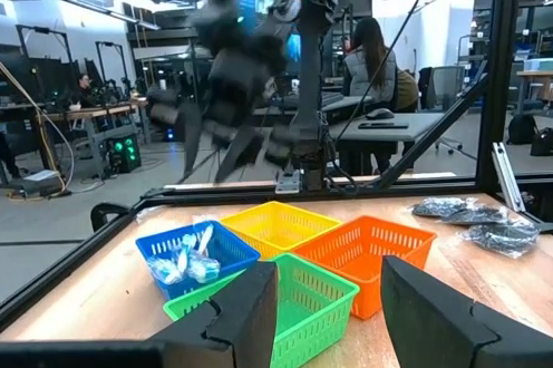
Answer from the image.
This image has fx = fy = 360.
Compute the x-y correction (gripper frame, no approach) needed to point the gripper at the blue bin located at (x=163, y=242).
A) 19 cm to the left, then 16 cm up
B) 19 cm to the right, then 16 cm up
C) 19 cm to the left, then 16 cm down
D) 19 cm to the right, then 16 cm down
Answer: C
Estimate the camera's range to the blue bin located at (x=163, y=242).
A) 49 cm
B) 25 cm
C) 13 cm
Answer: A
